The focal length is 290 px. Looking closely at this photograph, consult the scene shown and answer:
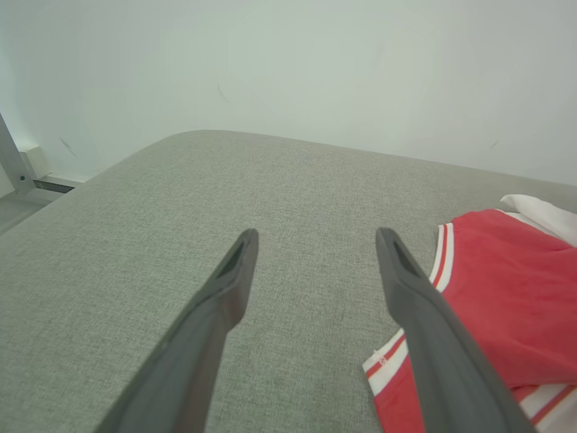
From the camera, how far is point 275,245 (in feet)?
0.847

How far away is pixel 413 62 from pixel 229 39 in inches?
14.20

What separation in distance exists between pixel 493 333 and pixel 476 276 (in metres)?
0.054

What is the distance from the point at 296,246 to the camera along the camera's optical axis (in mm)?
257

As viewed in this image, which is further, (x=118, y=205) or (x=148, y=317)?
(x=118, y=205)

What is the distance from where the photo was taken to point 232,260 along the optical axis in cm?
9.5

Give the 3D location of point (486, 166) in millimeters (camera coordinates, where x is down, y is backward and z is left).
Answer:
(-110, -595, -428)

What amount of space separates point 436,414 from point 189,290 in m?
0.196

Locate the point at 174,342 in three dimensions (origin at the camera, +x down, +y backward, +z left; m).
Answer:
(0.029, -0.067, 0.026)

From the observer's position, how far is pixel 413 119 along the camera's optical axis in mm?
586

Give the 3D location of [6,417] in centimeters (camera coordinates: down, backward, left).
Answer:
(11.1, -15.8, 15.7)

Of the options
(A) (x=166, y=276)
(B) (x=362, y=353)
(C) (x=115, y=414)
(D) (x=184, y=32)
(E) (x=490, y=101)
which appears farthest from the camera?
(D) (x=184, y=32)

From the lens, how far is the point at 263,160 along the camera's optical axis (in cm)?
40.4

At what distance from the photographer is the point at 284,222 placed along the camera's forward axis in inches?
11.17

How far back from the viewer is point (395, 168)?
0.403 meters

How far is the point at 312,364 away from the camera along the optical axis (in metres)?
0.180

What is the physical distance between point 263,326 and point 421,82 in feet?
1.833

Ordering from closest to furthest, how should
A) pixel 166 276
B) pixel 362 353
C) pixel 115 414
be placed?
pixel 115 414, pixel 362 353, pixel 166 276

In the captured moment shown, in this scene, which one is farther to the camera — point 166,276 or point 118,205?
point 118,205

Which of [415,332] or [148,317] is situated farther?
[148,317]

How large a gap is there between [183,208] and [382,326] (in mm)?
219

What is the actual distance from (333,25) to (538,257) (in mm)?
519

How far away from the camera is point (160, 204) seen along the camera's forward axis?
313 mm
